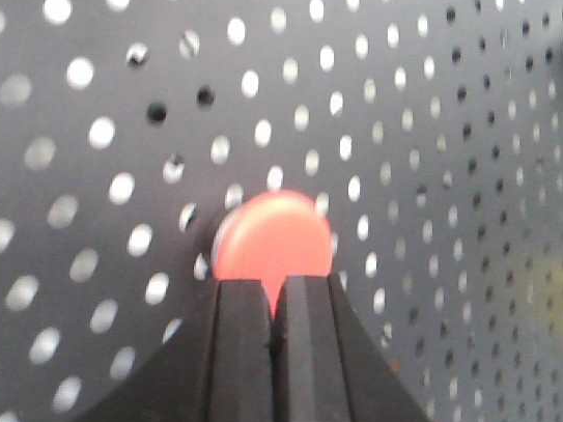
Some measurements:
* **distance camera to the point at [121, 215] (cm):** 15
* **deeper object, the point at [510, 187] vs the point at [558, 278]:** point at [558, 278]
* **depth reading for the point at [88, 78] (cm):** 13
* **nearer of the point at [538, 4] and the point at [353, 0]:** point at [353, 0]
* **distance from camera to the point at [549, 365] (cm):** 28
